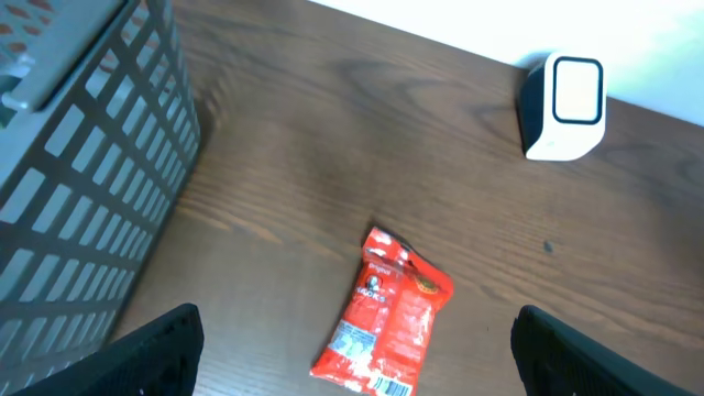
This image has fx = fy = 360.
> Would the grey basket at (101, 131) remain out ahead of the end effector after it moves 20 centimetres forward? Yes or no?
No.
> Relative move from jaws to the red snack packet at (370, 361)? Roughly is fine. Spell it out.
Right two centimetres, down twenty-three centimetres and forward eighteen centimetres.
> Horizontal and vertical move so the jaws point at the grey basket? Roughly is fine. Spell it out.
Left fourteen centimetres and up two centimetres.
